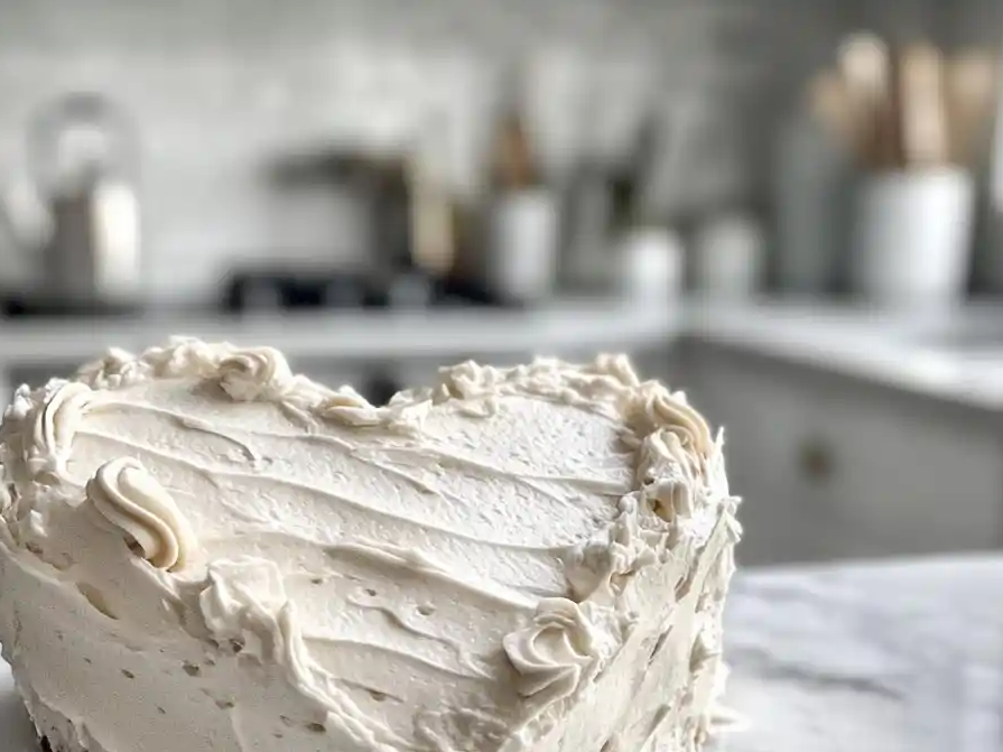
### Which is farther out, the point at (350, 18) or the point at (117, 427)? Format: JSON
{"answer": "point at (350, 18)"}

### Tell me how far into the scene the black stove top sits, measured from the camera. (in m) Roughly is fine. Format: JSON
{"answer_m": 2.6}

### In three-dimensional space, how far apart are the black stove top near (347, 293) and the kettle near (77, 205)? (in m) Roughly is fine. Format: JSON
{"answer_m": 0.3}

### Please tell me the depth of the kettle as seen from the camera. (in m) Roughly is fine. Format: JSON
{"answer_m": 2.6}

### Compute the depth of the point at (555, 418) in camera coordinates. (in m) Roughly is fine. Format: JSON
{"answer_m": 1.2}

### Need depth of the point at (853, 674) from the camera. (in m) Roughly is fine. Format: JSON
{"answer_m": 1.3}

